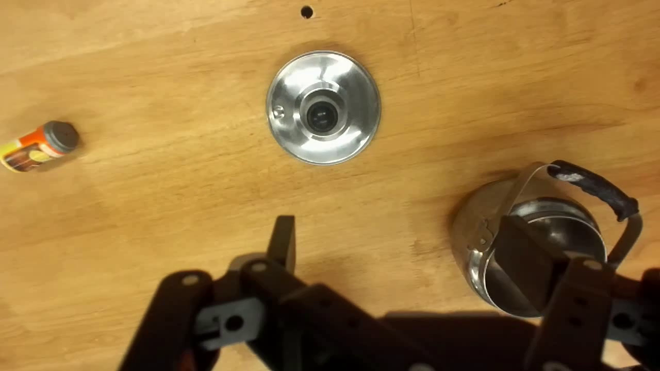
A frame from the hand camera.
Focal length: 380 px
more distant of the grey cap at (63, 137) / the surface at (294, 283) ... grey cap at (63, 137)
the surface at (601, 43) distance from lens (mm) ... 307
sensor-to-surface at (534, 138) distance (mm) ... 337
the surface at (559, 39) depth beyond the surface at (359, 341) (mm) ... 229
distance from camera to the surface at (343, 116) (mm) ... 310
